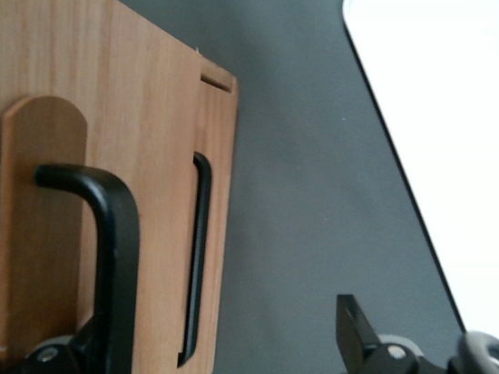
Input: Would you say the black bar handle seen at (107, 194) is left or right of the gripper?
Output: The black bar handle seen at (107, 194) lies to the gripper's left.
Input: Compute the up-down displacement of the black bar handle seen at (107, 194) from the gripper's pointing axis in the gripper's own frame.
Output: In end-effector coordinates, the vertical delta from the gripper's pointing axis to the black bar handle seen at (107, 194) is 55 millimetres up.
